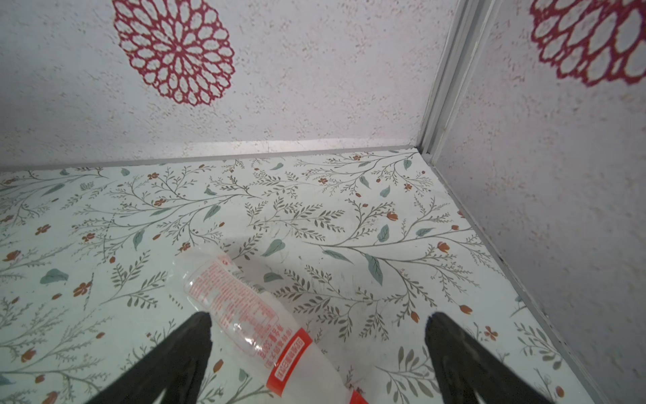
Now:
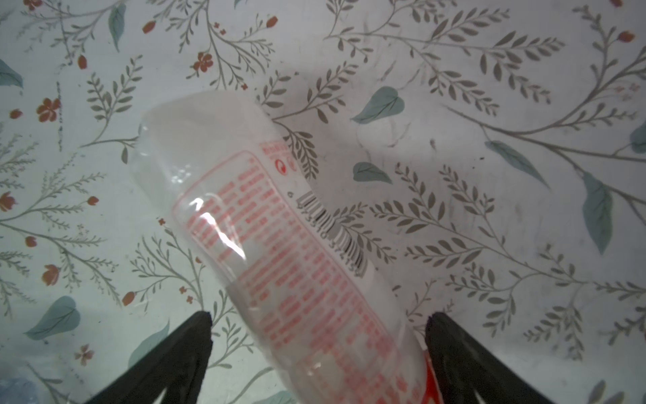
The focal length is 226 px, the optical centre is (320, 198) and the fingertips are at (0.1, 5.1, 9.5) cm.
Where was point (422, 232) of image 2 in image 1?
[300, 298]
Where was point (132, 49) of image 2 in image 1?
[145, 248]
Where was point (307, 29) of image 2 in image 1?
[239, 224]
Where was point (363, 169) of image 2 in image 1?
[268, 276]
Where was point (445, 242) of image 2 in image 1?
[312, 300]
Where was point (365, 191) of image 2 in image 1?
[270, 285]
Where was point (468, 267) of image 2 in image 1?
[326, 308]
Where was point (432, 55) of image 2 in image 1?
[294, 224]
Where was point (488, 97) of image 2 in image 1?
[320, 234]
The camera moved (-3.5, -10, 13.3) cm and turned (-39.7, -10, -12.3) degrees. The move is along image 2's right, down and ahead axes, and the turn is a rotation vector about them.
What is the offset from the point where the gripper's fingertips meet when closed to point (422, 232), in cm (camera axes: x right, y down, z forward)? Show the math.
Match in image 1: (300, 298)
Lens distortion: small, but non-square pixels can throw off triangulation
Estimated depth ≈ 12.9 cm
Right of the camera = (x − centre x) × depth / focal length = (422 − 320) × 12.9 / 226 = 5.8 cm
Down from the camera = (y − centre y) × depth / focal length = (232 − 198) × 12.9 / 226 = 1.9 cm
Offset = (right, down, depth) − fingertips = (5.8, 1.9, 12.9) − (0.1, 5.1, 9.5) = (5.7, -3.2, 3.4) cm
Between the fingers? no
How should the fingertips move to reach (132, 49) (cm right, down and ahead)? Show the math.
Match in image 1: (145, 248)
Lens distortion: small
Without the rotation = (145, 248) rotated by (39.7, 10, 12.3) degrees = (192, 48)
Parallax in x = 192 − 132 = 60 px
Pixels from centre = 192 − 320 = -128 px
Depth = (focal length × move right − pixels from centre × move ahead) / parallax = (226 × (-3.5) − (-128) × 13.3) / 60 = (-791 − (-1702.4)) / 60 = 911.4 / 60 = 15.2 cm
Right of the camera ≈ -12.7 cm
Down from the camera ≈ -9.3 cm
Offset = (right, down, depth) − fingertips = (-12.7, -9.3, 15.2) − (0.1, 5.1, 9.5) = (-12.8, -14.4, 5.7) cm
Between the fingers? no
